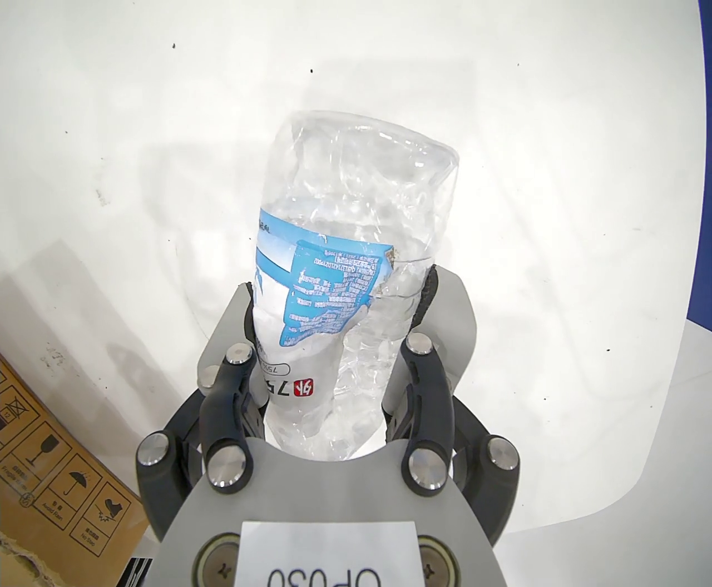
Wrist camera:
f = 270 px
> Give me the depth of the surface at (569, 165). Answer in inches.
4.6
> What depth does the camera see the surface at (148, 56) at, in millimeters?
110
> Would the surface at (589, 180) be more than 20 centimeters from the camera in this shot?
nope
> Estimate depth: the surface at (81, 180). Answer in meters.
0.133
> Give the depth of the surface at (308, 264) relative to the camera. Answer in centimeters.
8.5
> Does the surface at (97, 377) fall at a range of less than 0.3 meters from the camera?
yep
